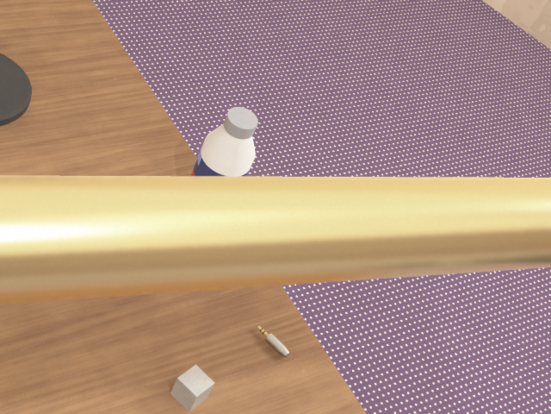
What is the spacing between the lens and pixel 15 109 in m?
1.10

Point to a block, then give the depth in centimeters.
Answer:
(192, 387), 92.7 centimeters

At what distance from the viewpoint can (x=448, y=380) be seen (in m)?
2.23

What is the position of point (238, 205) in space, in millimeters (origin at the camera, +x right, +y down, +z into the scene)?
(-16, -1, 476)

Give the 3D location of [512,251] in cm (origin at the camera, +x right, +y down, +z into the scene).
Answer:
(12.5, 2.3, 57.7)

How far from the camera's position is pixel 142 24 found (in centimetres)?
269.4

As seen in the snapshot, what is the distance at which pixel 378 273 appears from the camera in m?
0.54

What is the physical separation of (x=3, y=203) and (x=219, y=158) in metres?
0.61

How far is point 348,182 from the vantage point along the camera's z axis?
0.53 metres

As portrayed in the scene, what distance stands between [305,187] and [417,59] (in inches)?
100.37

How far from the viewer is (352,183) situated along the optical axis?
52.6 cm

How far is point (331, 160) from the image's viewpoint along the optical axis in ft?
8.47

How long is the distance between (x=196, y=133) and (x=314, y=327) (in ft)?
1.83

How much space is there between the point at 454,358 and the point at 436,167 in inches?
23.10

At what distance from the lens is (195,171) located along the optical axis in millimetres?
1060

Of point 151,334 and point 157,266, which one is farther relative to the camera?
point 151,334

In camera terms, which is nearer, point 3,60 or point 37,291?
point 37,291

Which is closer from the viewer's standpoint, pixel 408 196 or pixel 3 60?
pixel 408 196
